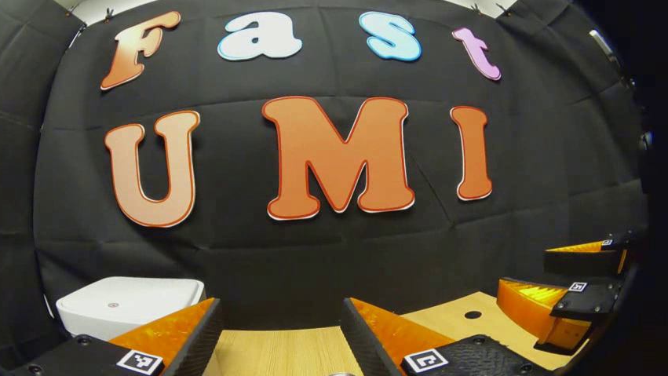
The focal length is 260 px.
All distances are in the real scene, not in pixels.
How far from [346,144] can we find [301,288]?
17.33 inches

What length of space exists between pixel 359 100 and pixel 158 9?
884 mm

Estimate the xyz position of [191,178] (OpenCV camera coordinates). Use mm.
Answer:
(-348, -26, 543)

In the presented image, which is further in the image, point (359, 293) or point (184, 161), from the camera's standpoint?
point (359, 293)

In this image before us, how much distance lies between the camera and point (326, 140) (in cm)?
58.8

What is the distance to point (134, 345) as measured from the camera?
62 mm

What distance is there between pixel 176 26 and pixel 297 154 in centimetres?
69.6

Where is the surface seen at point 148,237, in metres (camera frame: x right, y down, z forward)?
(-0.491, 0.158, 0.531)

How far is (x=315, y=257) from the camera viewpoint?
62.3 centimetres

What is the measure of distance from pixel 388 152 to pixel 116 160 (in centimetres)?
74.8

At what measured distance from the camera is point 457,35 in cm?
70.1

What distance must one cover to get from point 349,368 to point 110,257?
750mm

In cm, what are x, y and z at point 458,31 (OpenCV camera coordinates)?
(53.1, -66.1, 70.6)

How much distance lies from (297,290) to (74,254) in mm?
709

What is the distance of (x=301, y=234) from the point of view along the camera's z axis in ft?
1.988

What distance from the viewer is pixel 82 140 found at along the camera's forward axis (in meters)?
0.469

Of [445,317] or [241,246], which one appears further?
[445,317]

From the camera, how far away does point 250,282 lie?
1.950ft

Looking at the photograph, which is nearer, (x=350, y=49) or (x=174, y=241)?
(x=174, y=241)

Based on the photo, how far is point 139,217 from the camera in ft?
1.701

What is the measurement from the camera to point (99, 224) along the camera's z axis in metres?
0.483
